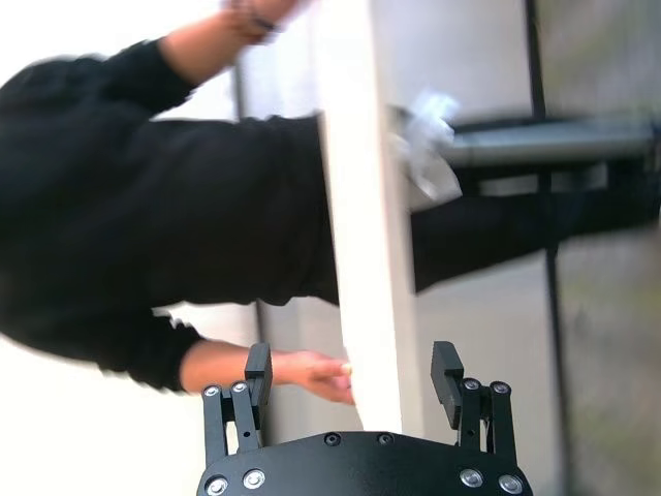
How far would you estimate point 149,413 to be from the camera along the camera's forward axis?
48.57 inches

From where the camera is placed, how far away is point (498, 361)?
4.406 feet

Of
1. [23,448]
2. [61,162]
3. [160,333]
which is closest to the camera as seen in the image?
[61,162]

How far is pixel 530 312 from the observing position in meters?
1.35

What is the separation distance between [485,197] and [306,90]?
782 mm

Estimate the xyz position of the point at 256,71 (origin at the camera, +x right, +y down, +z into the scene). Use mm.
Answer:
(-216, -563, 1260)

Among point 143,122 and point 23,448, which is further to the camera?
point 23,448

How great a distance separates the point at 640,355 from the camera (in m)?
1.03

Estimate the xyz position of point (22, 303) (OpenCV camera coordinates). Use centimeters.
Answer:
(-44.5, 7.5, 58.8)

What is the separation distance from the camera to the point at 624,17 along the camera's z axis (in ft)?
3.26

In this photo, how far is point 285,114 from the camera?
1271 millimetres

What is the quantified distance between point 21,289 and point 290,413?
0.90m

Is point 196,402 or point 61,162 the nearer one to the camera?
point 61,162

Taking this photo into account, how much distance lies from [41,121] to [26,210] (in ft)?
0.44

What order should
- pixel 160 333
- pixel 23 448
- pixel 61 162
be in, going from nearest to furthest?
pixel 61 162, pixel 160 333, pixel 23 448

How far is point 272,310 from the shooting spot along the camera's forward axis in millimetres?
1265

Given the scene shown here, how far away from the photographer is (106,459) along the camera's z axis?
48.08 inches

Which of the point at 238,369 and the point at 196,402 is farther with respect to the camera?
the point at 196,402

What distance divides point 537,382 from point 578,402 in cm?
12.7

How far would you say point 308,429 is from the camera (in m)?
1.28

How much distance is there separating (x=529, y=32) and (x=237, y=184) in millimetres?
1222

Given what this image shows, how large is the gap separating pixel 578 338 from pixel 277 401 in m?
0.96

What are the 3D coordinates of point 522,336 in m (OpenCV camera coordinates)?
(0.657, 0.281, 1.349)
